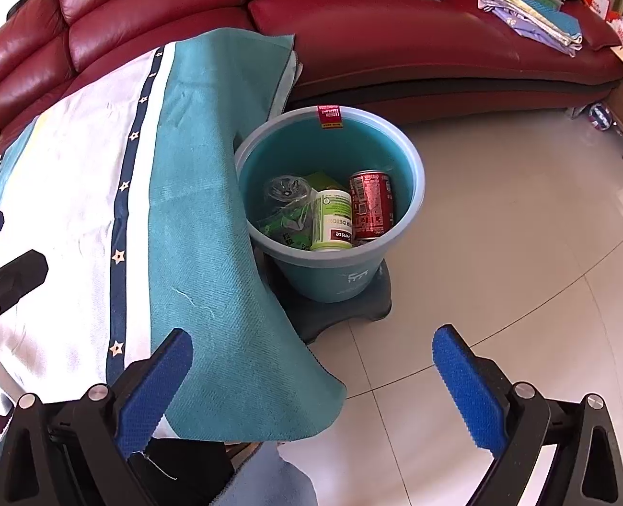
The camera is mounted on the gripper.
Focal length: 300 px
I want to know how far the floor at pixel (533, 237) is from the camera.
It's 71.6 centimeters away.
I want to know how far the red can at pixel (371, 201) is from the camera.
It's 38.3 centimeters away.
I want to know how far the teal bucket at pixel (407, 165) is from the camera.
It's 33.8 centimeters away.
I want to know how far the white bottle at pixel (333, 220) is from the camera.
It's 35.7 centimeters away.
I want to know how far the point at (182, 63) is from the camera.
It's 38.7 centimeters away.
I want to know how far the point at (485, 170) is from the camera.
It's 82.4 centimeters away.
